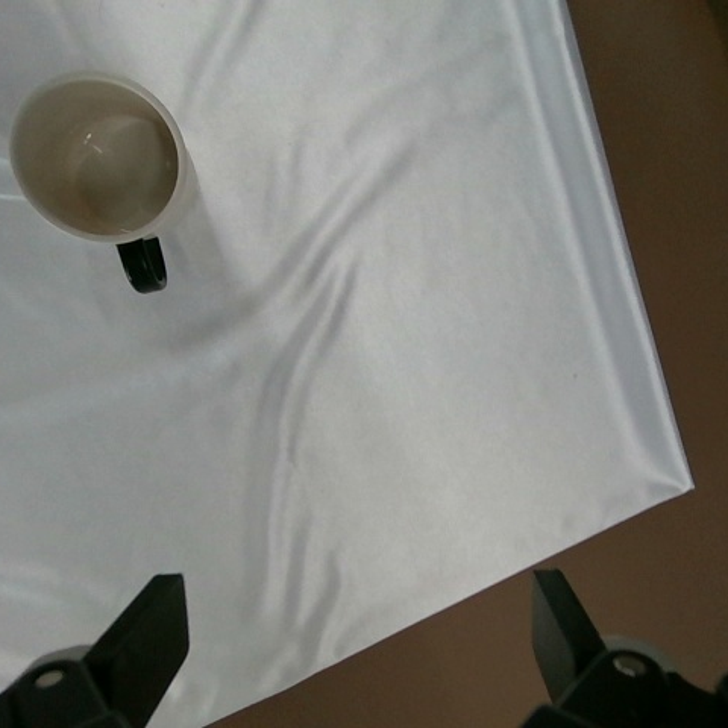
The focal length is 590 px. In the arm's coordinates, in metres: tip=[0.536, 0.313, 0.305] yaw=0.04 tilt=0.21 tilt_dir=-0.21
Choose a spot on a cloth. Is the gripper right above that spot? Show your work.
Cloth: pixel (384, 395)
Spot straight below the gripper: (301, 380)
Error right in the picture: about 0.066 m
Error up in the picture: about -0.017 m
Picture right, in the arm's axes = (cos(yaw), sin(yaw)) = (cos(0.04), sin(0.04)) = (0.999, 0.040)
Picture up, in the arm's axes = (-sin(yaw), cos(yaw)) = (-0.040, 0.999)
Move = error right * picture right + error up * picture up = 0.066 * (0.999, 0.040) + (-0.017) * (-0.040, 0.999) = (0.067, -0.014) m
Target = tip + move = (0.536, 0.313) + (0.067, -0.014) = (0.603, 0.299) m
Distance to move = sqrt(0.067^2 + (-0.014)^2) = 0.068 m
Lined up (within 0.02 m)? 0.068 >= 0.02, so no
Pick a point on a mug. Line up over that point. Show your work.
Mug: pixel (100, 163)
Spot straight below the gripper: (301, 380)
Error right in the picture: about -0.131 m
Error up in the picture: about 0.159 m
Picture right, in the arm's axes = (cos(yaw), sin(yaw)) = (cos(0.04), sin(0.04)) = (0.999, 0.040)
Picture up, in the arm's axes = (-sin(yaw), cos(yaw)) = (-0.040, 0.999)
Move = error right * picture right + error up * picture up = -0.131 * (0.999, 0.040) + 0.159 * (-0.040, 0.999) = (-0.137, 0.154) m
Target = tip + move = (0.536, 0.313) + (-0.137, 0.154) = (0.399, 0.467) m
Distance to move = sqrt((-0.137)^2 + 0.154^2) = 0.206 m
Lined up to begin with (within 0.02 m)? 0.206 >= 0.02, so no
